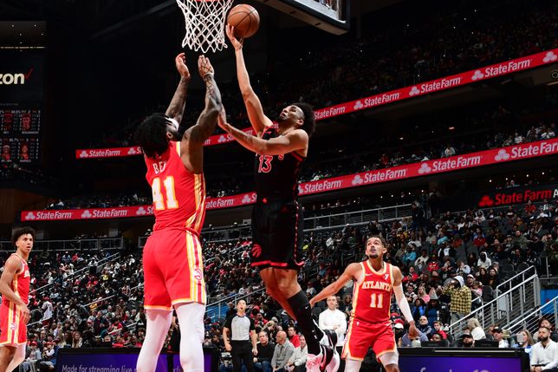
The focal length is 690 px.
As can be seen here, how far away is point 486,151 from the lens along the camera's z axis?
2510 centimetres

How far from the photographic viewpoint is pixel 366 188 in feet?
97.5

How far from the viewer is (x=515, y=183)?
27.4m

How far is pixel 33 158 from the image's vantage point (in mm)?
34039

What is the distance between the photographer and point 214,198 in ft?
108

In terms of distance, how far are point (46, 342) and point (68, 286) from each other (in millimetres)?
10335

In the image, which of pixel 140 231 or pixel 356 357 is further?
pixel 140 231

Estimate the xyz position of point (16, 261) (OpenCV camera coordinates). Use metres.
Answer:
(-2.94, 0.85, 7.82)

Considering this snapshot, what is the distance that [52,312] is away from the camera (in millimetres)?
27264

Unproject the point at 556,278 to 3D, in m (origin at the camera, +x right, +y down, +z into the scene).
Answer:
(6.68, 2.23, 16.56)

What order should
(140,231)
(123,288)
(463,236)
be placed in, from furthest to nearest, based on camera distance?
(140,231) → (123,288) → (463,236)

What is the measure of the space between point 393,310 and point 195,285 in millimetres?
12450

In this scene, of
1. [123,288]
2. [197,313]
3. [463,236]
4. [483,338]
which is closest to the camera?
[197,313]

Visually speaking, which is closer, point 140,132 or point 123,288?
point 140,132

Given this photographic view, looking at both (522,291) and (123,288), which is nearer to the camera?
(522,291)

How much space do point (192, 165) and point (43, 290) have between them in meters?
27.5

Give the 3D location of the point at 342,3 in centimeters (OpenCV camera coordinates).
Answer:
(82, -235, 895)

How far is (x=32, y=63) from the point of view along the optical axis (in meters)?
34.7

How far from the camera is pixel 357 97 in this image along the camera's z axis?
30771 millimetres

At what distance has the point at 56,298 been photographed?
2896cm

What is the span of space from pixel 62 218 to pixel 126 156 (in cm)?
457

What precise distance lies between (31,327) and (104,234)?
1164 centimetres

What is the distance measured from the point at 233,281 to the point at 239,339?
11926 millimetres
